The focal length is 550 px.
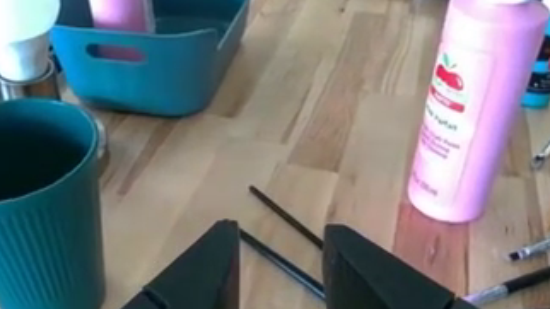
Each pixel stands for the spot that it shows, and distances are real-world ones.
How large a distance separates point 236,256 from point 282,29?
1.696ft

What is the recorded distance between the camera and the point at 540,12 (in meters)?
0.28

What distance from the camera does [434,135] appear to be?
32.8 cm

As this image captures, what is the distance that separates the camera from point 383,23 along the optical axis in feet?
1.97

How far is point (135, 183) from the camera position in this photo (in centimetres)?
38.0

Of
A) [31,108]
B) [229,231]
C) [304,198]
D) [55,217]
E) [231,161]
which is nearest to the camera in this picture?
[229,231]

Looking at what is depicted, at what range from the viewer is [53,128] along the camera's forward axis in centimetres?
27.0

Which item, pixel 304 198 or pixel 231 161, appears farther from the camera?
pixel 231 161

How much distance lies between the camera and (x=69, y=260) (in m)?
0.25

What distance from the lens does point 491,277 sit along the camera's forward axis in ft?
1.06

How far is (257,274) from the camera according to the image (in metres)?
0.32

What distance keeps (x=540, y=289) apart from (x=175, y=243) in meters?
0.21

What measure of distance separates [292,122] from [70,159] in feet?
0.68

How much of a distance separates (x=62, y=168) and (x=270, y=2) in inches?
16.57

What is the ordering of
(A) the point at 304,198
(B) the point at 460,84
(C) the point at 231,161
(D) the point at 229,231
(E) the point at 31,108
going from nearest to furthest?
(D) the point at 229,231 → (E) the point at 31,108 → (B) the point at 460,84 → (A) the point at 304,198 → (C) the point at 231,161

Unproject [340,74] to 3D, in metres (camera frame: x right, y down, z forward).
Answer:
(0.058, -0.073, 0.509)

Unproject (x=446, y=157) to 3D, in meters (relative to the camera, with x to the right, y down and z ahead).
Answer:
(0.099, 0.002, 0.329)

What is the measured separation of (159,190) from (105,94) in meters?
0.11

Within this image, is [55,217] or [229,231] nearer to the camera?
[229,231]

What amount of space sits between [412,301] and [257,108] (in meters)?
0.39

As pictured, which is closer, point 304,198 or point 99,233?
point 99,233

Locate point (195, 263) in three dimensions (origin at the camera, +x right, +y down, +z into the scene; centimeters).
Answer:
(-1.2, 1.7, 8.5)

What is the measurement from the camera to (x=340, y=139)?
430 millimetres
